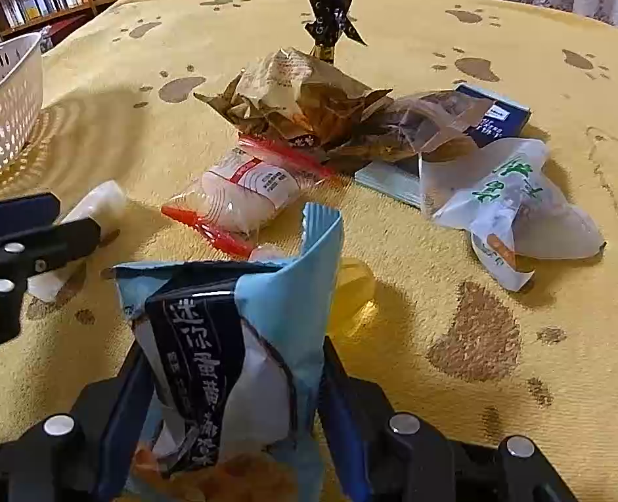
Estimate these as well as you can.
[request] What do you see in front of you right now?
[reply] A black gripper is holding a printed snack bag over a yellow cloth with brown paw prints, with several wrappers and packets and part of a basket further back.
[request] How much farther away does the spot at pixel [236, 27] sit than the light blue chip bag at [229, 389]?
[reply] roughly 28.6 cm
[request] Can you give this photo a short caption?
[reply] Gripper holding a snack bag
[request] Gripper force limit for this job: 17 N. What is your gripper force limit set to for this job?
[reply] 17 N
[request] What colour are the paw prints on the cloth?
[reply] Brown
